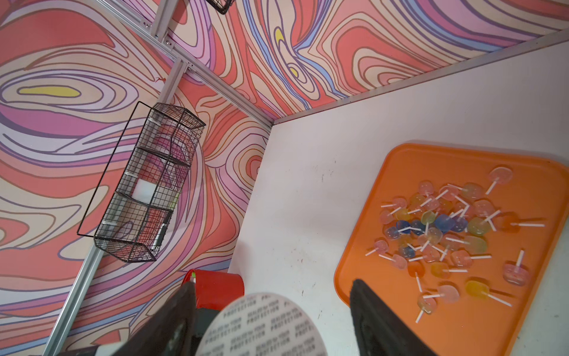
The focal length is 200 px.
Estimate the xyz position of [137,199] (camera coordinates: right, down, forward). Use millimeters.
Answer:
(-332, 49, 483)

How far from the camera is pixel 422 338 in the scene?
0.286m

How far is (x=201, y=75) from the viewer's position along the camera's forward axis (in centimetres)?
67.8

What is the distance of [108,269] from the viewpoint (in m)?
0.551

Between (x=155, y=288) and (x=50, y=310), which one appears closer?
(x=50, y=310)

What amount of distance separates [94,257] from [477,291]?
2.564ft

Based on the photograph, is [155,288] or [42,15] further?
[155,288]

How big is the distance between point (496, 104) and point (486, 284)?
10.16 inches

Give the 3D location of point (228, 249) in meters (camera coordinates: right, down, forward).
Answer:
(-0.182, 0.263, 0.778)

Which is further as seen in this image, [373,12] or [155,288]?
[155,288]

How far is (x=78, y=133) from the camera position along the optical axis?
0.506 meters

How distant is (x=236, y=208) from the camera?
796mm

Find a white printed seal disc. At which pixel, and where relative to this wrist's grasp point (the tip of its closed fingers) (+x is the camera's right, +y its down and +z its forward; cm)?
(261,327), offset (-0.6, 0.5, -1.5)

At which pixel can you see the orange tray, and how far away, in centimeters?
(400, 166), 38.8 centimeters

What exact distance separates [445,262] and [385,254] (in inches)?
3.23

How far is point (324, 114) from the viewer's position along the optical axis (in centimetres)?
61.2

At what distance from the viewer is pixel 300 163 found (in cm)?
61.8

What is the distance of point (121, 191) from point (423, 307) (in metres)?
0.698

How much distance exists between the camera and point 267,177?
0.723 metres
